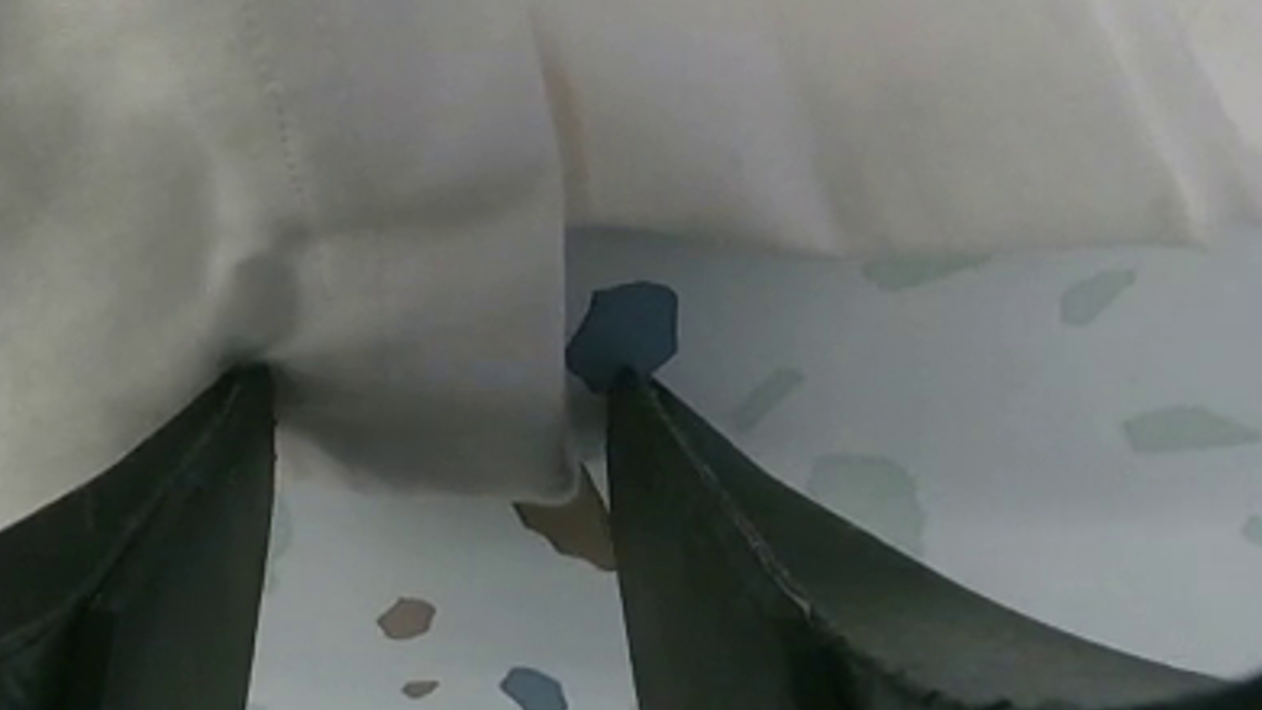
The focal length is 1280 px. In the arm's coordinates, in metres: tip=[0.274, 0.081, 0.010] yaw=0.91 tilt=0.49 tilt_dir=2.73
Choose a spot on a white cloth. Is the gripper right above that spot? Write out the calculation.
White cloth: at (24, 30)
Going straight down, the gripper lands at: (436, 404)
Offset right in the image ≈ -0.037 m
Offset up in the image ≈ 0.048 m
Image right, in the arm's axes = (cos(yaw), sin(yaw)) = (cos(0.91), sin(0.91)) = (0.614, 0.790)
Image up, in the arm's axes = (-sin(yaw), cos(yaw)) = (-0.790, 0.614)
Move = offset right × image right + offset up × image up = -0.037 × (0.614, 0.790) + 0.048 × (-0.790, 0.614) = (-0.061, 0.000) m
Goal = tip + move = (0.274, 0.081) + (-0.061, 0.000) = (0.213, 0.081) m
Distance to move = √((-0.061)² + 0.000²) = 0.061 m
Lined up (within 0.02 m)? 0.061 ≥ 0.02, so no
